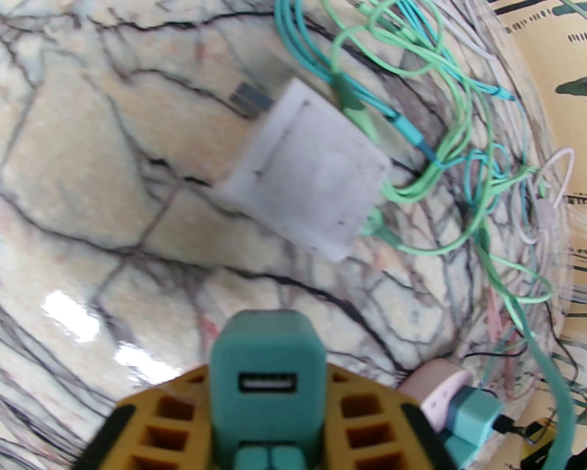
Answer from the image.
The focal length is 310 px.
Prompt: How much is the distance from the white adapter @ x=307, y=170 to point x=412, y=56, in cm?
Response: 13.8 centimeters.

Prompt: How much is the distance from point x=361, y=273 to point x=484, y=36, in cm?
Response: 29.8 centimeters.

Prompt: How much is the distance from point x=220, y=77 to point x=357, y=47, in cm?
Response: 8.5 centimeters.

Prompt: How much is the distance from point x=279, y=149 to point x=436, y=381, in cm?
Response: 18.9 centimeters.

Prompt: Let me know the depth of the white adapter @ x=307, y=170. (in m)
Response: 0.108 meters.

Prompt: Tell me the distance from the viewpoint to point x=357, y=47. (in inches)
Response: 5.8 inches.

